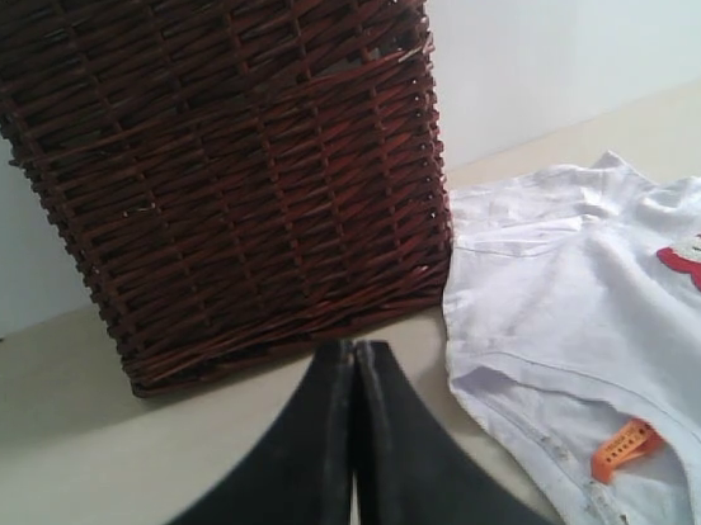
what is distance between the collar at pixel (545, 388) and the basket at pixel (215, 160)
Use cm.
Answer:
25.7 cm
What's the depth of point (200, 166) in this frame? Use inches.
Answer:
16.1 in
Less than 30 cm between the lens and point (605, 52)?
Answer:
no
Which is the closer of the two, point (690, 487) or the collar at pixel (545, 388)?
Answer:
point (690, 487)
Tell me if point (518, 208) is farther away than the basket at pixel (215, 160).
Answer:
yes
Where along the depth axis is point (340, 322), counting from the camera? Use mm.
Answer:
488 mm
